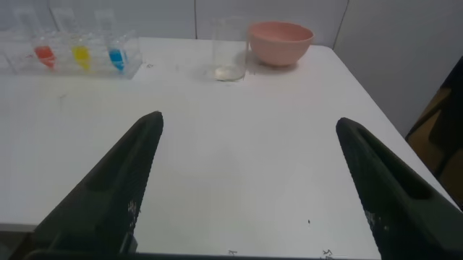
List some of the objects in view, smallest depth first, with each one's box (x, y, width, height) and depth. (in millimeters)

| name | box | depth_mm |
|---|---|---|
| test tube | [95, 0, 32, 72] | 419 |
| test tube | [14, 1, 42, 69] | 440 |
| clear glass beaker | [213, 17, 36, 64] | 454 |
| test tube | [51, 0, 40, 72] | 474 |
| pink bowl | [249, 22, 65, 44] | 475 |
| clear test tube rack | [0, 30, 143, 49] | 504 |

